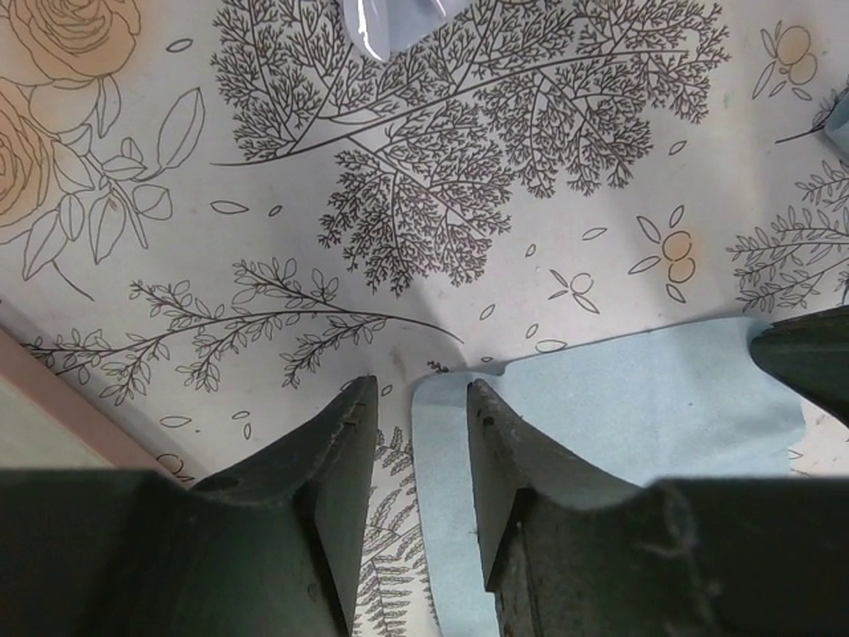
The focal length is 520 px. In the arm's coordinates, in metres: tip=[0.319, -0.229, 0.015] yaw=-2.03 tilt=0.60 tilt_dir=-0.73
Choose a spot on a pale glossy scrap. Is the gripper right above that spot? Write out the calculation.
Pale glossy scrap: pixel (391, 20)
Going straight down, the gripper lands at: (416, 383)
Offset right in the picture ≈ -0.009 m
Offset up in the picture ≈ 0.093 m
Picture right, in the arm's axes = (cos(yaw), sin(yaw)) = (cos(-2.03), sin(-2.03)) = (-0.443, -0.896)
Picture up, in the arm's axes = (-sin(yaw), cos(yaw)) = (0.896, -0.443)
Move = offset right · picture right + offset up · picture up = -0.009 · (-0.443, -0.896) + 0.093 · (0.896, -0.443) = (0.087, -0.033) m
New position = tip + move = (0.319, -0.229) + (0.087, -0.033) = (0.406, -0.262) m
Distance to move = √(0.087² + (-0.033)²) = 0.093 m
Lined up (within 0.02 m)? 0.093 ≥ 0.02, so no
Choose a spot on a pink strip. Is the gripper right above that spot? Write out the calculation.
Pink strip: pixel (66, 398)
Going straight down, the gripper lands at: (416, 383)
Offset right in the picture ≈ -0.093 m
Offset up in the picture ≈ 0.003 m
Picture right, in the arm's axes = (cos(yaw), sin(yaw)) = (cos(-2.03), sin(-2.03)) = (-0.443, -0.896)
Picture up, in the arm's axes = (-sin(yaw), cos(yaw)) = (0.896, -0.443)
Move = offset right · picture right + offset up · picture up = -0.093 · (-0.443, -0.896) + 0.003 · (0.896, -0.443) = (0.044, 0.082) m
New position = tip + move = (0.319, -0.229) + (0.044, 0.082) = (0.363, -0.147) m
Distance to move = √(0.044² + 0.082²) = 0.093 m
Lined up (within 0.02 m)? 0.093 ≥ 0.02, so no
